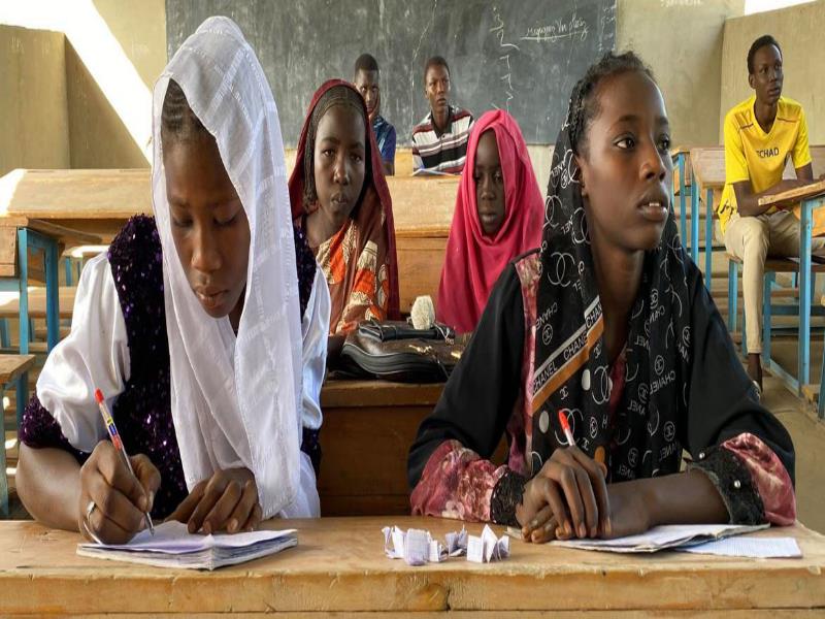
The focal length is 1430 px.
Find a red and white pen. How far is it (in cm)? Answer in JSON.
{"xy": [118, 442], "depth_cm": 136.7}
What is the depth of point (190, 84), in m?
1.47
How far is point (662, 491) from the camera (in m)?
1.45
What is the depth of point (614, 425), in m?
1.70
